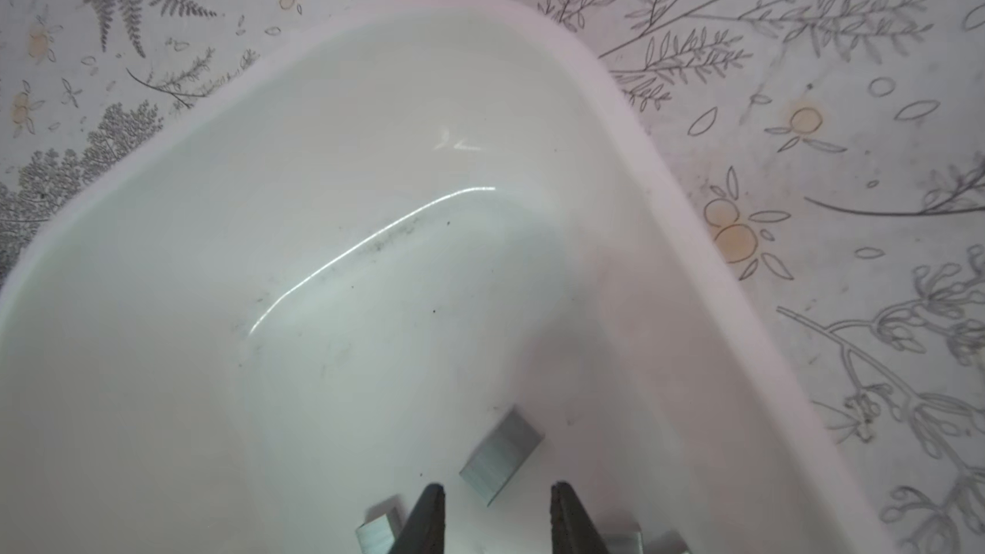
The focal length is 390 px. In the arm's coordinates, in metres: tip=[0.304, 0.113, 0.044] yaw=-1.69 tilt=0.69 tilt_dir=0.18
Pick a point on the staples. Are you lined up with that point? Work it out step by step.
Staples: pixel (502, 456)
Spot straight below the gripper: (515, 474)
Gap right in the image ≈ -0.005 m
Gap up in the image ≈ 0.004 m
Image right, in the arm's axes = (cos(yaw), sin(yaw)) = (cos(-1.69), sin(-1.69)) = (-0.119, -0.993)
Image up, in the arm's axes = (-sin(yaw), cos(yaw)) = (0.993, -0.119)
Move = gap right × image right + gap up × image up = -0.005 × (-0.119, -0.993) + 0.004 × (0.993, -0.119) = (0.005, 0.004) m
Target = tip + move = (0.304, 0.113) + (0.005, 0.004) = (0.309, 0.117) m
Length of the move = √(0.005² + 0.004²) = 0.006 m
Lined up (within 0.02 m)? 0.006 < 0.02, so yes
